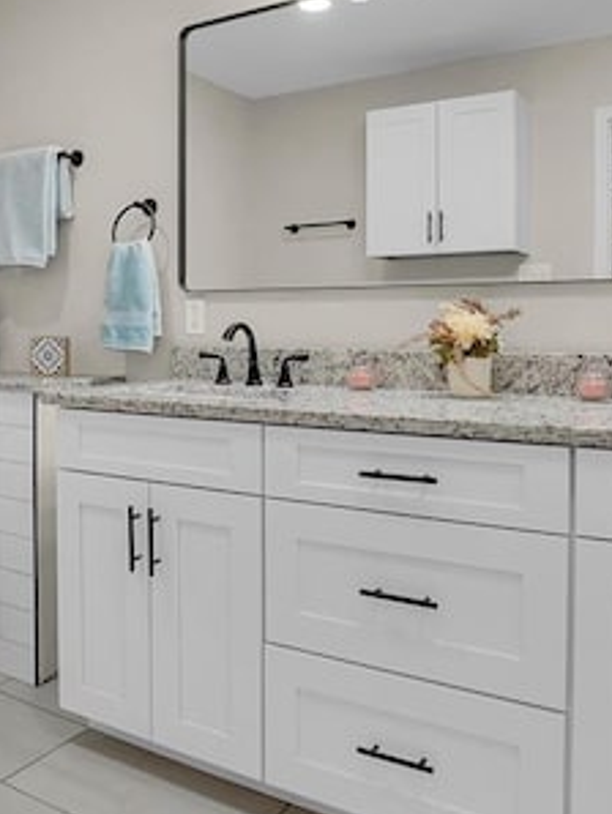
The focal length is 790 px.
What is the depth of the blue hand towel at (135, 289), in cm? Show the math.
Edge pixels: (132, 239), (132, 352)
Physical span ~ 37.5 cm
Span in pixels = 352 - 239 = 113 px
Distance from the camera = focal length * physical span / span in pixels = 790 * 37.5 / 113 = 262.2 cm
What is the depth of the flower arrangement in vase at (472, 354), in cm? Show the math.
Edge pixels: (480, 302), (450, 393)
Physical span ~ 23.5 cm
Span in pixels = sqrt((480 - 450)**2 + (393 - 302)**2) = 96 px
Distance from the camera = focal length * physical span / span in pixels = 790 * 23.5 / 96 = 193.4 cm
